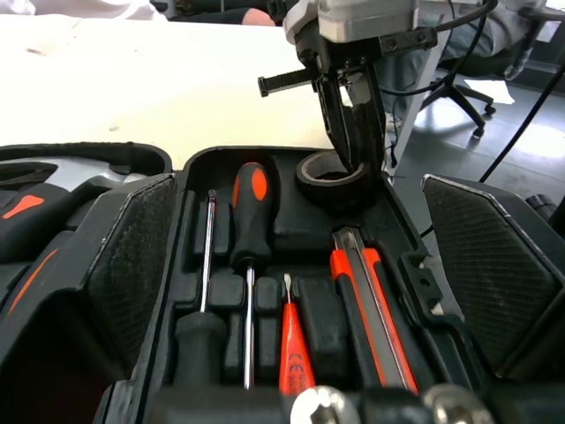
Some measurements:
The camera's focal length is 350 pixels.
Operator: the depth at the tape roll seen at 328,195?
A. 22.6 cm B. 10.6 cm
Robot: A
Operator: I'd like the distance from the camera to the point at 322,188.
A. 22.5 cm B. 13.4 cm
Robot: A
Operator: What depth would a depth sensor at the camera report for the point at 502,222?
A. 3.2 cm B. 6.7 cm
Robot: B
Operator: Depth estimate for the point at 324,282, please.
A. 28.1 cm B. 18.4 cm
Robot: B
Operator: In terms of depth, which comes first from the camera: the point at 235,174 or the point at 143,314?
A. the point at 235,174 B. the point at 143,314
Robot: B
Operator: distance camera the point at 207,274
A. 18.5 cm B. 4.6 cm C. 37.3 cm D. 9.2 cm
Robot: A
Operator: Tell me if the point at 234,196 is nearer to the camera than 50 cm.
A. No B. Yes
Robot: B
